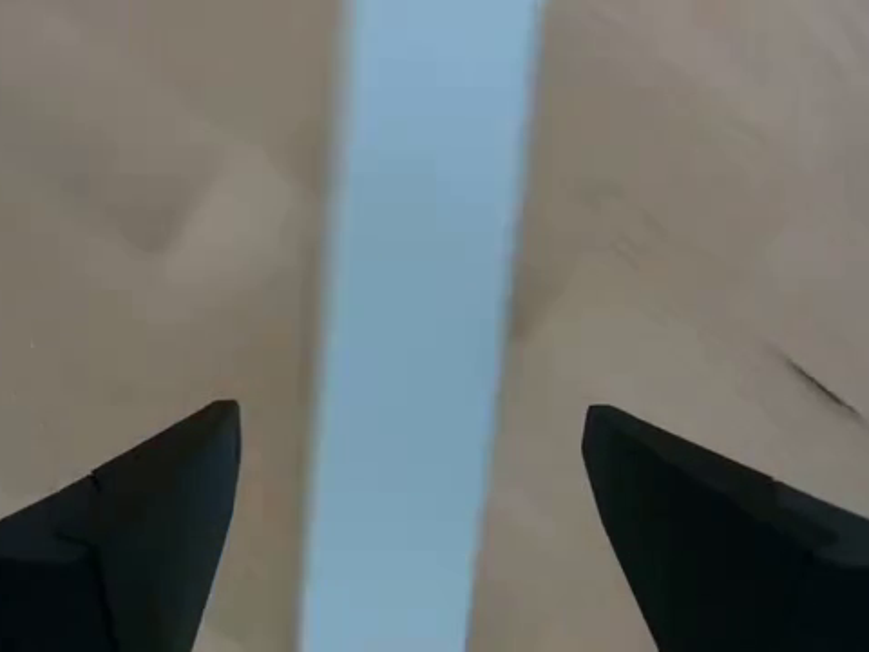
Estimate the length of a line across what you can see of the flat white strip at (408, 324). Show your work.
Actual size ≈ 5.3 cm
Endpoints: (325, 317), (501, 333)
Size in pixels = √((501 - 325)² + (333 - 317)²) = 177 px
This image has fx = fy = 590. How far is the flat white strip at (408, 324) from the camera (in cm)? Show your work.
Distance = focal length · actual size / size in pixels = 590 · 5.3 / 177 = 17.7 cm
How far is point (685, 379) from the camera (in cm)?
17.7
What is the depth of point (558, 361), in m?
0.177
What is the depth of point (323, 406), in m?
0.180
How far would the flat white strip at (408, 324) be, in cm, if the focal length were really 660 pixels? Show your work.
Distance = focal length · actual size / size in pixels = 660 · 5.3 / 177 = 19.8 cm
